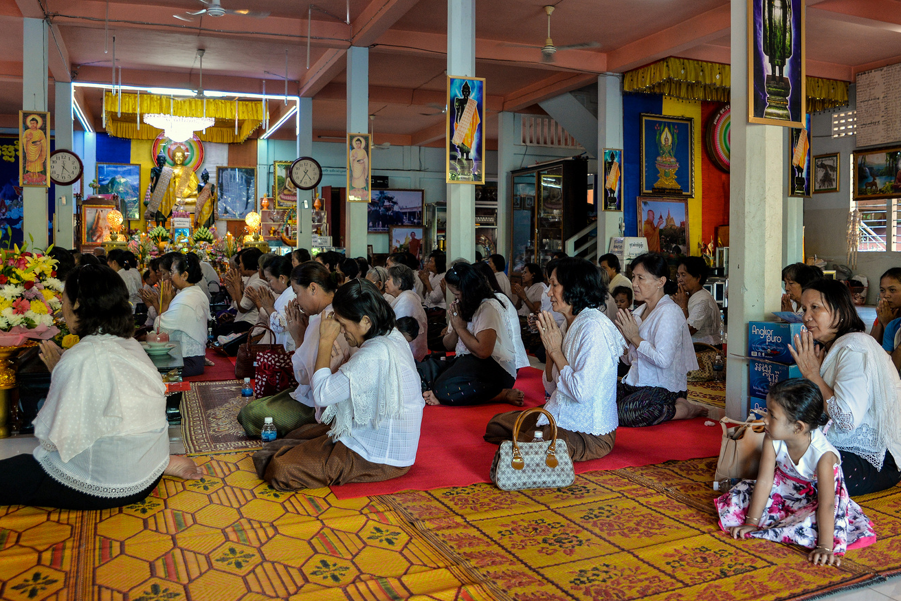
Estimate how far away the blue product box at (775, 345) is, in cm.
451.6
